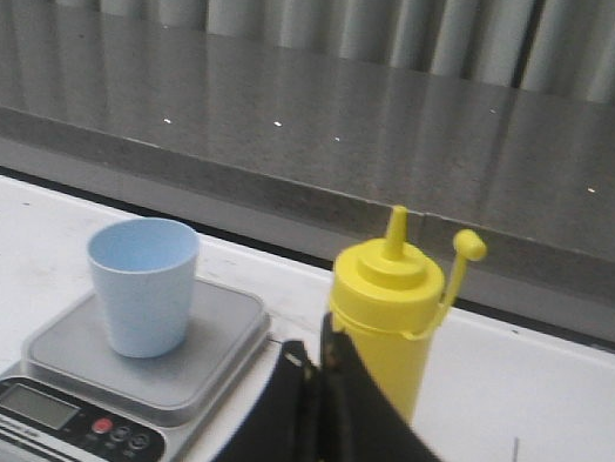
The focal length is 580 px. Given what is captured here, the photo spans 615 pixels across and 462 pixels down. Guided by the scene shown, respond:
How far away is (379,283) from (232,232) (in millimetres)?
369

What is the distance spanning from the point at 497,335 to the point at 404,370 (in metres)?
0.259

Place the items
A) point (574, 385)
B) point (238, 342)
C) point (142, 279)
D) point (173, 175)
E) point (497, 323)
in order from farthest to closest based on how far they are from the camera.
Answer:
1. point (173, 175)
2. point (497, 323)
3. point (574, 385)
4. point (238, 342)
5. point (142, 279)

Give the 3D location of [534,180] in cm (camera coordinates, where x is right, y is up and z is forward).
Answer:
(25.3, 5.6, 64.6)

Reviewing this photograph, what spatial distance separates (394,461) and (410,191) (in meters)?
0.530

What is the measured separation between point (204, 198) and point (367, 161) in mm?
188

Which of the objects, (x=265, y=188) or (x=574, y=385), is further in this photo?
(x=265, y=188)

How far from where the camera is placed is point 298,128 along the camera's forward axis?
732mm

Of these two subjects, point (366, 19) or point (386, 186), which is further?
point (366, 19)

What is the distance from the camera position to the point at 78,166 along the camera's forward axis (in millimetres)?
699

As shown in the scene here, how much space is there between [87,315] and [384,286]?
265 millimetres

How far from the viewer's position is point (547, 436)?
0.440m

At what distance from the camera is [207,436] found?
0.409 metres

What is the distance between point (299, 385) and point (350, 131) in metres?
0.674

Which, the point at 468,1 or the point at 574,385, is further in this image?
the point at 468,1

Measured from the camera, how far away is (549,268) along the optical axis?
1.699ft

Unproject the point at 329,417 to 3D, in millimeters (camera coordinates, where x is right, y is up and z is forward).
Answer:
(3, -29, 92)

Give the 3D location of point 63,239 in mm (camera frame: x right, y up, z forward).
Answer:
(-263, -9, 627)

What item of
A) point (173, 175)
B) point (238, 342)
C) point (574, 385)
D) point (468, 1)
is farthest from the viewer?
point (468, 1)

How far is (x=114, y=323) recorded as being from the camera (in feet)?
1.315

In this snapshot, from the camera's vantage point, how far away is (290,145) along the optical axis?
67.8 centimetres

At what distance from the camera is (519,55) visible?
1.053 metres

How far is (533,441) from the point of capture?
436mm
